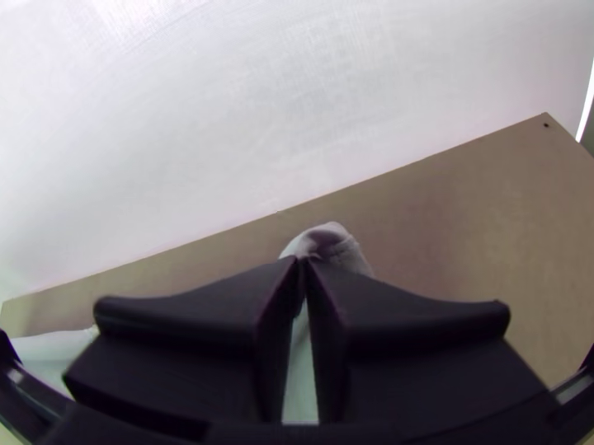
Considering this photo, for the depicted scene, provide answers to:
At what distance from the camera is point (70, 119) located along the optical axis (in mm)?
187

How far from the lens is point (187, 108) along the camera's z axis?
0.694ft

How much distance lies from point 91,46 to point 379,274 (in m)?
0.290

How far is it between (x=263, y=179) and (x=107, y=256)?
0.814ft

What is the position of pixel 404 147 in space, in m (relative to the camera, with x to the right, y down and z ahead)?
(0.114, -0.078, 0.277)

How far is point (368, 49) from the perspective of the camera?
198 millimetres

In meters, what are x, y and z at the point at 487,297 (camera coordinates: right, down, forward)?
(0.131, 0.057, 0.160)

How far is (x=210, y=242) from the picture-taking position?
0.280m

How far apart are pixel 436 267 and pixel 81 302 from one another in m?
0.425

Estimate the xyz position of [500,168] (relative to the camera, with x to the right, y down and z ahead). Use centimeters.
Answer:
(18.6, -4.4, 20.7)

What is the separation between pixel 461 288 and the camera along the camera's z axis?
17.2 centimetres

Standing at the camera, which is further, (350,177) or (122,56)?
(350,177)

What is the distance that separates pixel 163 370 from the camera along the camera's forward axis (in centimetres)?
3.6

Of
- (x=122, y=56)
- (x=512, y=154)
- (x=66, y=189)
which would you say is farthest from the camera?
(x=66, y=189)

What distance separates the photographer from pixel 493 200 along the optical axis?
19.5cm

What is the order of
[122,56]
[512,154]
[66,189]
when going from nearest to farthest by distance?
1. [122,56]
2. [512,154]
3. [66,189]

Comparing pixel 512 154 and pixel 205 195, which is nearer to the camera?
pixel 512 154

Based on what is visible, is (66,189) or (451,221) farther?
(66,189)

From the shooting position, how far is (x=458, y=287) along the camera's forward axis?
17.4 cm

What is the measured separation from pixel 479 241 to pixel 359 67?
174mm

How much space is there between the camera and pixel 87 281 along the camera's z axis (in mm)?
321

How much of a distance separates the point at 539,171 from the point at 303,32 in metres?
0.243

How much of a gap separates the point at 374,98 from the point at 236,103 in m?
0.124
